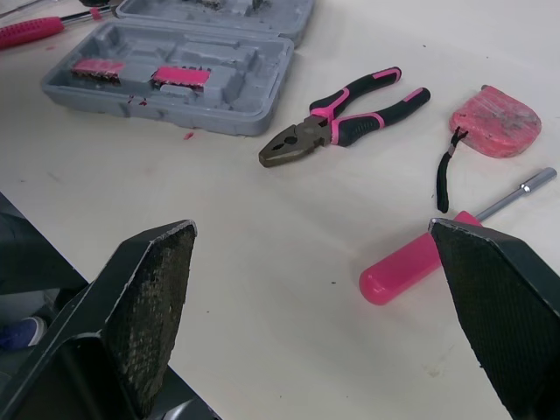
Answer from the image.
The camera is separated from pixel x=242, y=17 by 382 mm.
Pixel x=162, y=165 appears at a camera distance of 259 mm.
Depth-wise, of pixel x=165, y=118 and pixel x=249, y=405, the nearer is pixel x=249, y=405.
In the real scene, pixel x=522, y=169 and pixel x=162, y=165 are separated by 273 mm, point to point.
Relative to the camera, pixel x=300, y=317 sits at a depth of 196 mm.
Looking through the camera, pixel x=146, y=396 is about 67 mm away.
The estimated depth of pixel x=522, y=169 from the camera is 256 mm.
